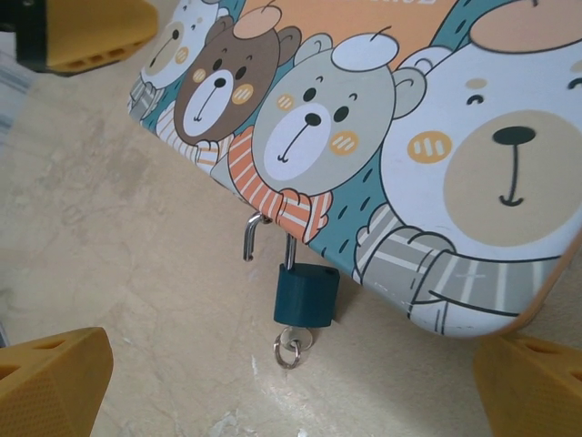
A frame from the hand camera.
> the depth at the padlock near 306,295 (inches)? Leave out the unit.
5.5
> the depth at the surface at 115,89 (inches)? Leave out the unit.
14.1
> the depth at the surface at 180,25 (inches)? Leave out the unit.
5.6
> the depth at the bench near 137,274 (inches)? Leave out the unit.
9.8
> the depth at the surface at 534,265 (inches)? Leave out the unit.
2.4
> the depth at the surface at 383,164 (inches)? Leave out the unit.
3.2
